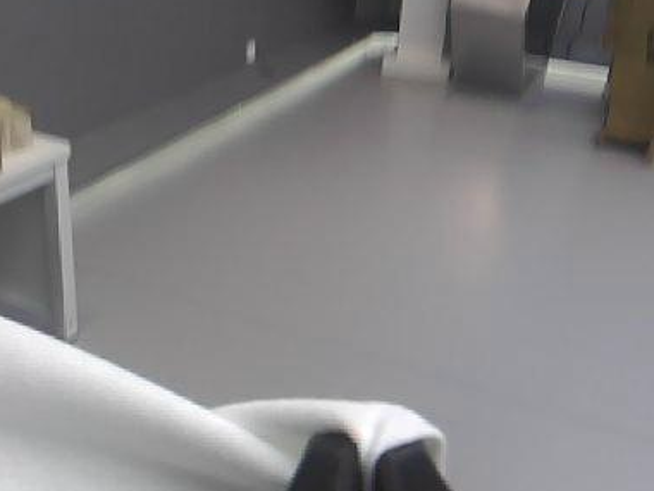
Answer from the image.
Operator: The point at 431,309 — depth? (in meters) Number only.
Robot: 3.02
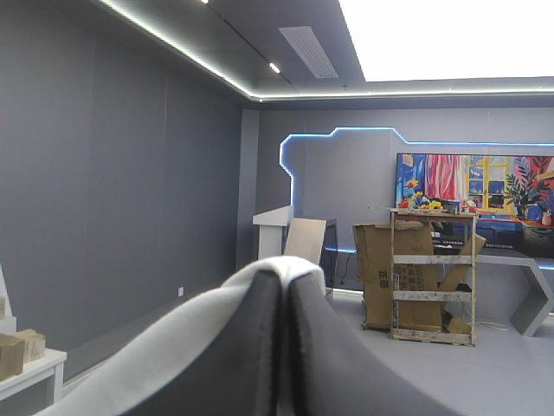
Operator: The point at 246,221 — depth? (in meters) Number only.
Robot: 6.40
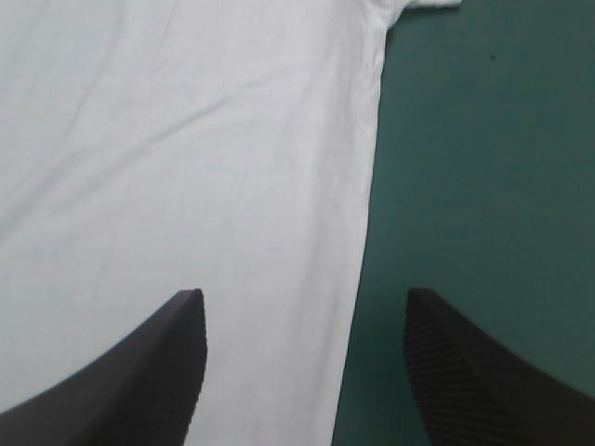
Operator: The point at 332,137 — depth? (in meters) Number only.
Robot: 0.27
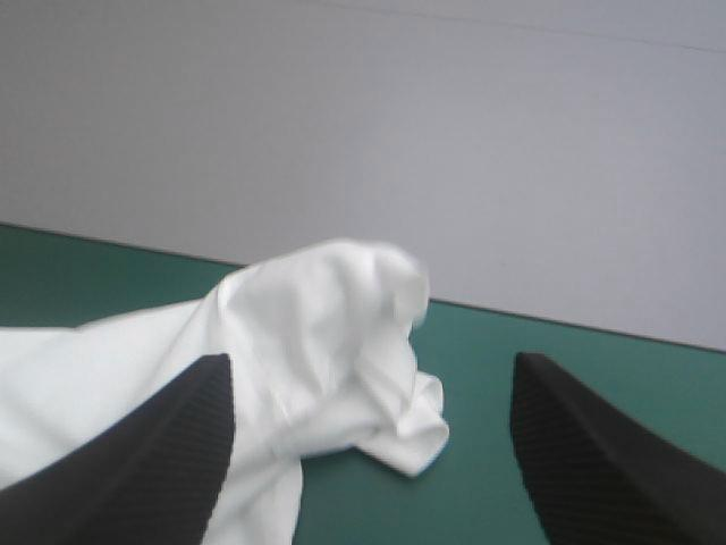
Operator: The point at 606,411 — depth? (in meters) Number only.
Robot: 0.09
